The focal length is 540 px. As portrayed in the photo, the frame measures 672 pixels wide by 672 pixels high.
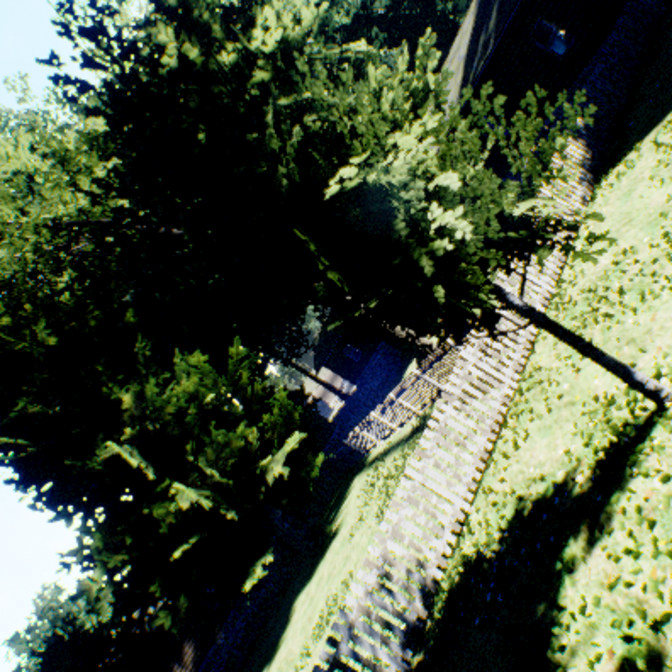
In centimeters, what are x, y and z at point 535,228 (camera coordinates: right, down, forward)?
(211, -114, 547)

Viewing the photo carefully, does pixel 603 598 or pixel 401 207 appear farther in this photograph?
pixel 603 598

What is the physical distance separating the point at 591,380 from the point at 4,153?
20.3 m

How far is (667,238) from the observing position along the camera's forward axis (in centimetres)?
746

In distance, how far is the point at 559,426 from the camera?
25.8 feet

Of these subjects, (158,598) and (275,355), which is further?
(275,355)

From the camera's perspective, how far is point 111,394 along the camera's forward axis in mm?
21696

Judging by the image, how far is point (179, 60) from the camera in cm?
549

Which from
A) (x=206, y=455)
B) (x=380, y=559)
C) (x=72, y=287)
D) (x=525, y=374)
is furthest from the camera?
(x=72, y=287)

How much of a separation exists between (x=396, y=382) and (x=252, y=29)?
2634cm

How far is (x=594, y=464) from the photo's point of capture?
6.41 meters

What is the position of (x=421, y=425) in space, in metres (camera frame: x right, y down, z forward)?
(2.75, 2.72, 17.22)

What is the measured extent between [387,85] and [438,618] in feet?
24.3

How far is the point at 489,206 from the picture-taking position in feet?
18.4

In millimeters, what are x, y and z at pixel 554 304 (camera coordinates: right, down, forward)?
(4567, -676, 10951)

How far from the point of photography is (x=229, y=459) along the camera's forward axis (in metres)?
20.1

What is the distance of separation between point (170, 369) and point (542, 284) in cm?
1757

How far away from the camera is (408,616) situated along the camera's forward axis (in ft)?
28.4

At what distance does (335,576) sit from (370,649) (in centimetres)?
931

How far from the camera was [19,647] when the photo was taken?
82.5 meters

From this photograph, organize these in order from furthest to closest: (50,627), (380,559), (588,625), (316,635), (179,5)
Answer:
1. (50,627)
2. (316,635)
3. (380,559)
4. (588,625)
5. (179,5)

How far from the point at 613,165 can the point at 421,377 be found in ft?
24.8

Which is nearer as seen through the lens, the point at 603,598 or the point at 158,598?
the point at 603,598
